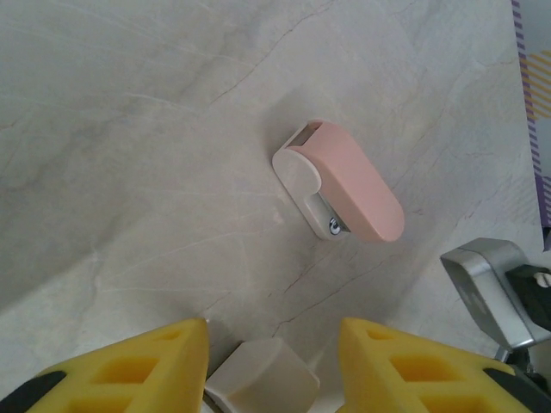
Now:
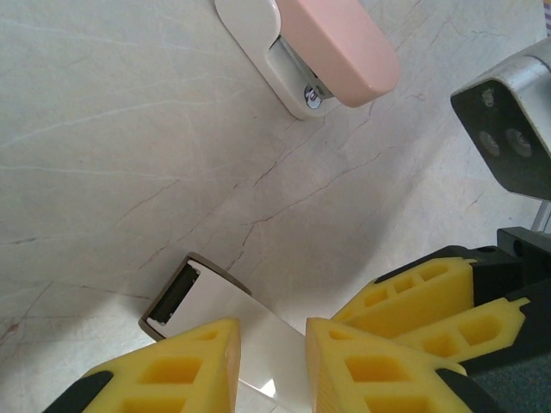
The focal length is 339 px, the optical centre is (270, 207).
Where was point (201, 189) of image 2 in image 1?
[244, 299]
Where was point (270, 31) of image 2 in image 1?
[312, 188]
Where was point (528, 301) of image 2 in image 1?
out of view
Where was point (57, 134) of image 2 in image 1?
[154, 263]
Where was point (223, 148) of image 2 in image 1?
[264, 266]
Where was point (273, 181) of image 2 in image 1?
[297, 290]
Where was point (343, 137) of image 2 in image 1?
[355, 250]
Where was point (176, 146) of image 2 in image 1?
[232, 267]
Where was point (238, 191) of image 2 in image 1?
[271, 299]
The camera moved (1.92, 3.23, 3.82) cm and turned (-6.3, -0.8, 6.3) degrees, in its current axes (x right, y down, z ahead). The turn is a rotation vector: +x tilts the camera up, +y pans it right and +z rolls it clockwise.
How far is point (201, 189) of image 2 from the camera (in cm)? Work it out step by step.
Same point in image 1: (244, 299)
Lens distortion: small
Corrected for the turn = (244, 299) rotated by (6.3, 0.8, -6.3) degrees = (257, 262)
Disparity in y = 262 - 189 = 73 px
Pixels from centre = 262 - 207 = 55 px
Depth = (focal length * move down - pixels from centre * move ahead) / disparity = (339 * 3.23 - 55 * 3.82) / 73 = (1094.97 - 210.1) / 73 = 884.87 / 73 = 12.1 cm
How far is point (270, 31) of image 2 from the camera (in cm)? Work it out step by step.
Same point in image 1: (312, 188)
Lens distortion: small
Corrected for the turn = (312, 188) rotated by (6.3, 0.8, -6.3) degrees = (313, 145)
Disparity in y = 145 - 31 = 114 px
Pixels from centre = 145 - 207 = -62 px
Depth = (focal length * move down - pixels from centre * move ahead) / disparity = (339 * 3.23 - (-62) * 3.82) / 114 = (1094.97 - (-236.84)) / 114 = 1331.81 / 114 = 11.7 cm
